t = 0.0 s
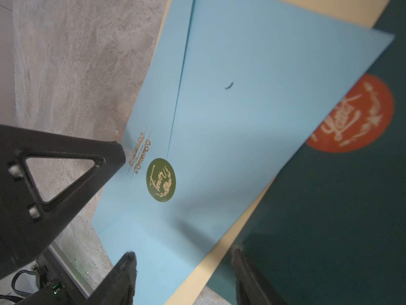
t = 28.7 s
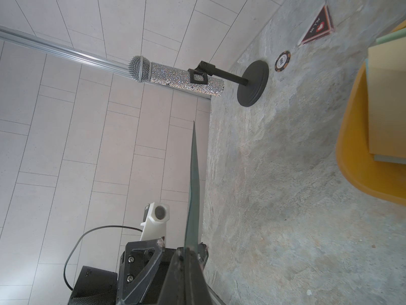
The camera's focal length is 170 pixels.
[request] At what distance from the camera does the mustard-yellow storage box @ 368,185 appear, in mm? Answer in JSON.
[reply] {"answer_mm": 202}
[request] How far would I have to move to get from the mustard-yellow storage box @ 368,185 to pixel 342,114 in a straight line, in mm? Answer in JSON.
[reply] {"answer_mm": 136}
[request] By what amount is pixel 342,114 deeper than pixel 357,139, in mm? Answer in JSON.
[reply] {"answer_mm": 67}
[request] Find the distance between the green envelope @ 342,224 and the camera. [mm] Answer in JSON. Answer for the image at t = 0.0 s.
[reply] {"answer_mm": 84}
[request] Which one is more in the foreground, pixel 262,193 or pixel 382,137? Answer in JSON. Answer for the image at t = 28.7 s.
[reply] {"answer": "pixel 382,137"}
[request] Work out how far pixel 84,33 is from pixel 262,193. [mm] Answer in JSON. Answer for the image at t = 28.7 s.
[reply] {"answer_mm": 758}
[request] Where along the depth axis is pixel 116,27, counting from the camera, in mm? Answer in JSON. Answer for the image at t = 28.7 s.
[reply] {"answer_mm": 551}
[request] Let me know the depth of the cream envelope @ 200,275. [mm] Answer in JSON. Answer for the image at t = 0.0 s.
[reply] {"answer_mm": 118}
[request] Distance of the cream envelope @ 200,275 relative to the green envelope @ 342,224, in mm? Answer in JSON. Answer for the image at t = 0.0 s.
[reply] {"answer_mm": 89}
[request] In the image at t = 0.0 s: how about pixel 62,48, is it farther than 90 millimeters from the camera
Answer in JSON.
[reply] {"answer": true}
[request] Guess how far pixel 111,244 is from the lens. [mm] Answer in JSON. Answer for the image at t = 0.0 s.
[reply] {"answer_mm": 166}
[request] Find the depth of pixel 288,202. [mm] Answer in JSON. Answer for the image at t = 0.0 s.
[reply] {"answer_mm": 93}
